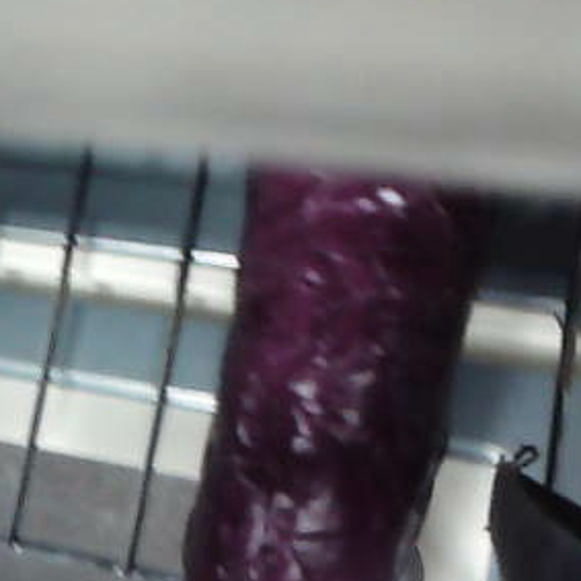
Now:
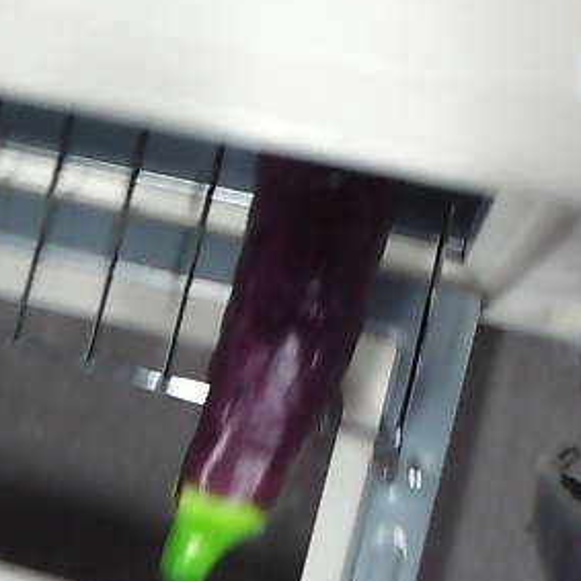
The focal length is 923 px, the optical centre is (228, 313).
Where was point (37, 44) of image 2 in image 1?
out of view
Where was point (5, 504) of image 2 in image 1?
out of view
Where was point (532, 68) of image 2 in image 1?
out of view
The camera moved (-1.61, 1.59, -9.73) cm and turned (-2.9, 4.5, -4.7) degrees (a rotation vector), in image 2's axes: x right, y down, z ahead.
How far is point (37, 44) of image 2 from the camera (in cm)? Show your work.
In image 1: out of view, so can't triangulate
Depth by eye ≈ 13.0 cm
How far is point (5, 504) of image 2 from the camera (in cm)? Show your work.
In image 1: out of view, so can't triangulate
Depth by eye ≈ 34.0 cm
